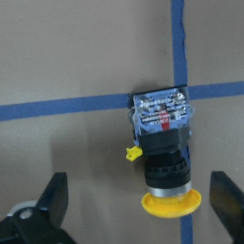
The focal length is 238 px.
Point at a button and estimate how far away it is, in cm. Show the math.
Location: (162, 147)
Endpoints: (155, 90), (167, 217)
Size in the image = sqrt((167 - 155)^2 + (217 - 90)^2) = 128 px
True size: about 7.8 cm
Distance from the camera = focal length * true size / size in the image = 238 * 7.8 / 128 = 14.5 cm
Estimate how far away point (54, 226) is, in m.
0.116
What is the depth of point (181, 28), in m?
0.161
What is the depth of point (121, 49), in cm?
15.8
